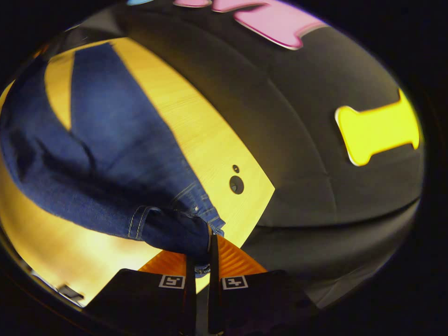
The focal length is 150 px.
Looking through the camera, the table near (199, 121) is about 0.399 m away.
Of point (186, 127) and point (213, 136), the more distant from the viewpoint is point (213, 136).
The distance from the camera to point (233, 231) is 0.372 m.
Along the camera's viewing axis, point (248, 193) is 0.447 m out.
The range from the camera to point (193, 134) is 0.373 m.
The distance from the camera to point (157, 89) is 0.333 m.
